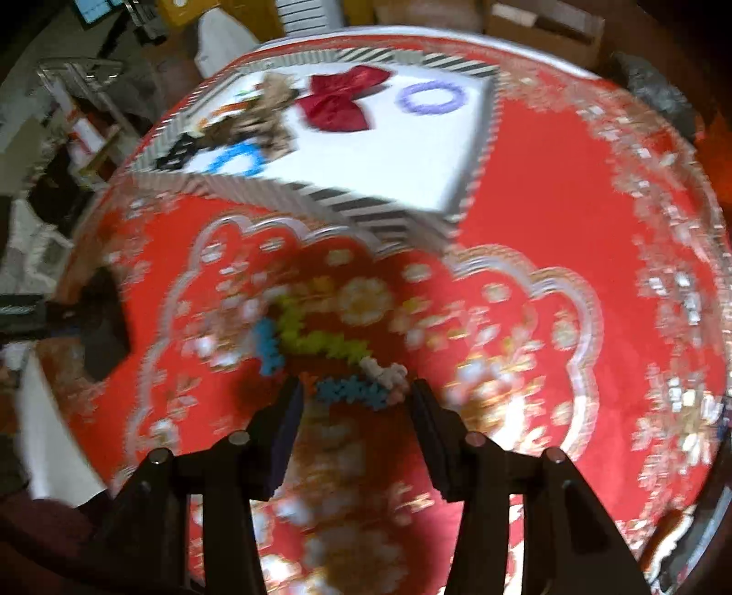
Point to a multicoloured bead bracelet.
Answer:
(321, 348)

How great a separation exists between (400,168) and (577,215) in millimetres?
134

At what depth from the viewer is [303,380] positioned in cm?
13.9

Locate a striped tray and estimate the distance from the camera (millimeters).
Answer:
(347, 201), 132 millimeters

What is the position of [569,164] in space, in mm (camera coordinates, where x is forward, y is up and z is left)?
(158, 124, -181)

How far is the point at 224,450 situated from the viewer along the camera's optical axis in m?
0.069

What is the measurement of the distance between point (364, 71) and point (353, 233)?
0.629 feet

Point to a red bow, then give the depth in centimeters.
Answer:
(341, 103), 19.0 centimeters

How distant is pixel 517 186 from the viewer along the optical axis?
157 millimetres

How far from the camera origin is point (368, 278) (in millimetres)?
151

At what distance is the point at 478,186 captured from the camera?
16.1cm

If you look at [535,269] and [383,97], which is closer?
[535,269]

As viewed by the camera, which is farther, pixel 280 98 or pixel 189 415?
pixel 280 98

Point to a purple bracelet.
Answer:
(430, 98)

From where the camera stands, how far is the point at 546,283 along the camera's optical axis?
0.436 ft

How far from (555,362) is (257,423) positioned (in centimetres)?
14.4

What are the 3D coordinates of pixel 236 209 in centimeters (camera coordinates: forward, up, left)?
(18.8, 7.8, 8.8)

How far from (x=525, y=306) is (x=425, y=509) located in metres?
0.117

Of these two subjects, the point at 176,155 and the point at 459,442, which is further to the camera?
the point at 176,155

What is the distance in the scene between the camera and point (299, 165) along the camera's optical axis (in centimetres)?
19.0

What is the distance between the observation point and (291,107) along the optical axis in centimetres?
22.7
